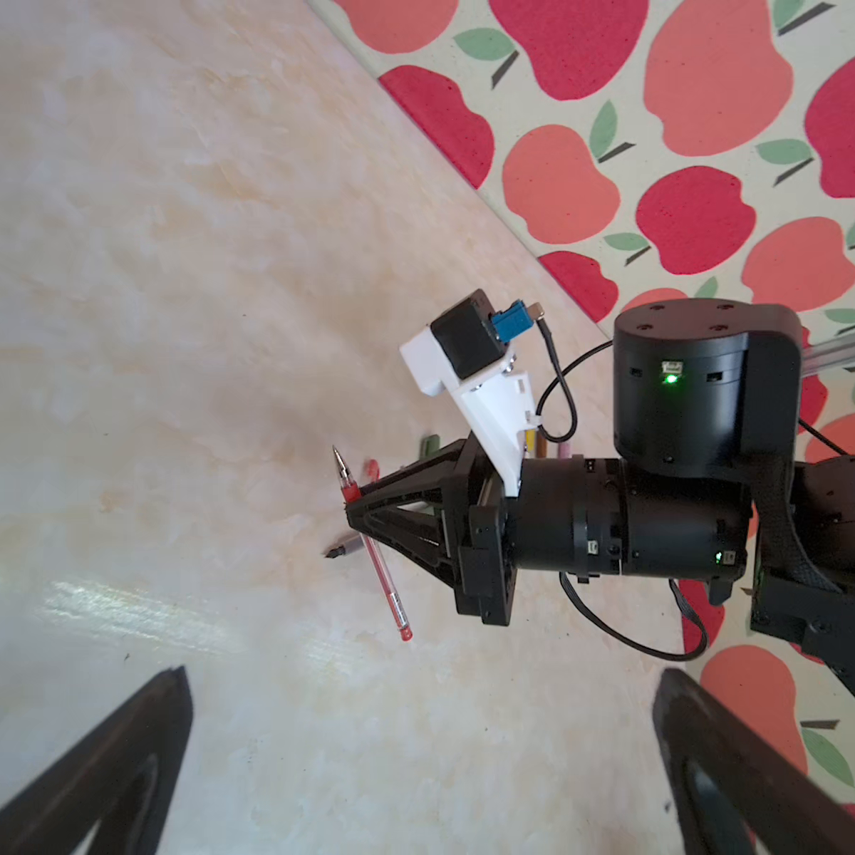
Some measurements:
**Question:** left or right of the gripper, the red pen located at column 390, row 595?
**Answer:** left

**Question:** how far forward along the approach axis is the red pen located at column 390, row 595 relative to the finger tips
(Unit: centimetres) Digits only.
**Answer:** 20.1

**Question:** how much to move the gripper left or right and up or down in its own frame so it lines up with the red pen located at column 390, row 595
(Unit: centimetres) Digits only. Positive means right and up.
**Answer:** -1.9, -18.1

